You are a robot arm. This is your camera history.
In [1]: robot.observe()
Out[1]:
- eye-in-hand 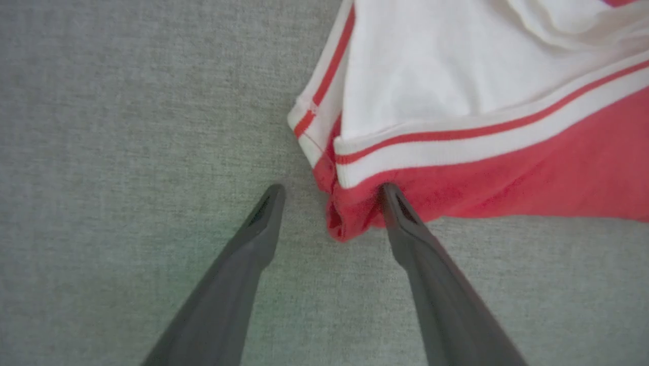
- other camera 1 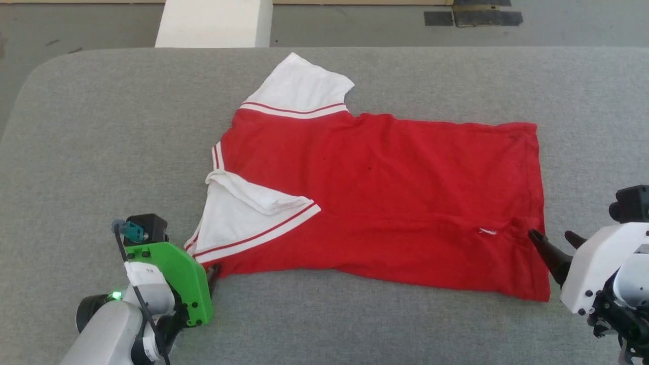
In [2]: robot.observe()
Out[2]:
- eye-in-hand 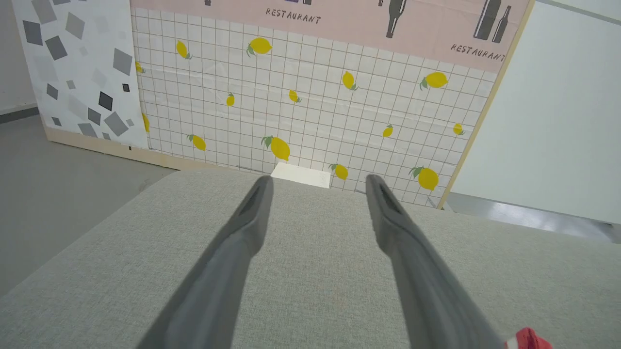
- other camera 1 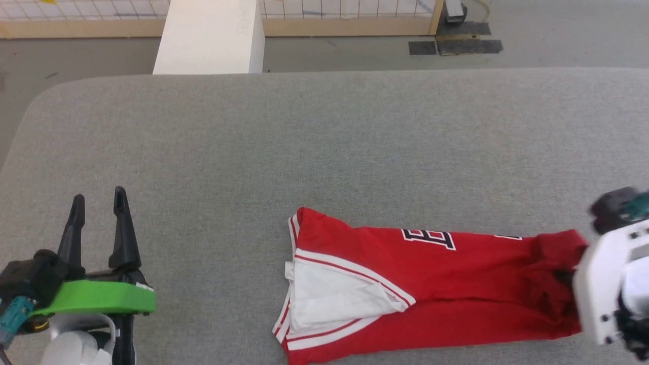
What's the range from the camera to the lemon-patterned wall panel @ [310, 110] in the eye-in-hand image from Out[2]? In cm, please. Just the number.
87.2
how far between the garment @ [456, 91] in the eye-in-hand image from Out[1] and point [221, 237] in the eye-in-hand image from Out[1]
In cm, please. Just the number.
10.9
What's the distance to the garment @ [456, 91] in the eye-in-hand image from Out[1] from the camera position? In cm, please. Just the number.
9.7
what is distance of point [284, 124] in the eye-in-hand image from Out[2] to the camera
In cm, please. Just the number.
90.7
